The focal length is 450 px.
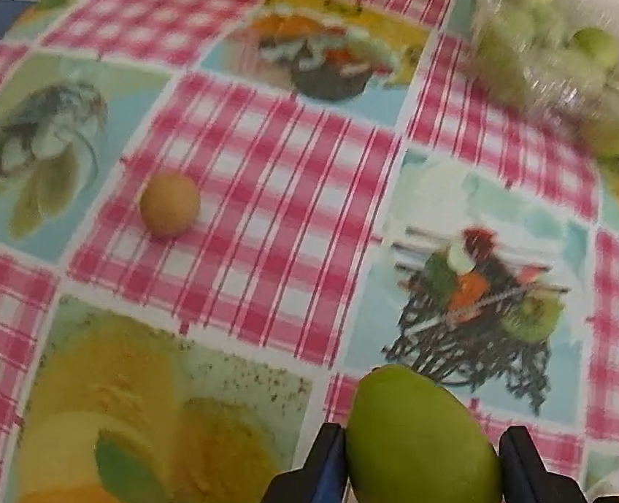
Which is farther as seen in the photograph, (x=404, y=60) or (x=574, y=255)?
(x=404, y=60)

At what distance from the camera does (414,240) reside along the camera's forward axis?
0.664ft

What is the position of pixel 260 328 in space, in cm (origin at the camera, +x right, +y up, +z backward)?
(-2.0, -3.0, -17.7)

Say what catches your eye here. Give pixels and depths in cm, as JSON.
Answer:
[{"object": "green mango", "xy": [423, 463], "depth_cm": 9.4}]

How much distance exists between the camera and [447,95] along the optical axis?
0.249m

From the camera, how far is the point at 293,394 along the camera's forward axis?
0.166 metres

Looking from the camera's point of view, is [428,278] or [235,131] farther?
[235,131]

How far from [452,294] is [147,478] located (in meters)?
0.151

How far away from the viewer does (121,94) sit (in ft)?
0.723

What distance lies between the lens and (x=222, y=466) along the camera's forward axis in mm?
151

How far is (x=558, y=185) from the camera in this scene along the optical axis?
0.754 feet

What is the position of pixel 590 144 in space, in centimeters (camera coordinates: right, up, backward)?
(17.7, 7.7, -24.7)

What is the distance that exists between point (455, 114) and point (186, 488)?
0.754 feet

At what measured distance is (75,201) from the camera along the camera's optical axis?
19.2cm

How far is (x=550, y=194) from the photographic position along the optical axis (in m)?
0.225

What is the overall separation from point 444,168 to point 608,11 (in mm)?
244

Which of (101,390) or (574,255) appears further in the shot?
(574,255)

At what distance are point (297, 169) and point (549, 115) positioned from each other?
6.29 inches
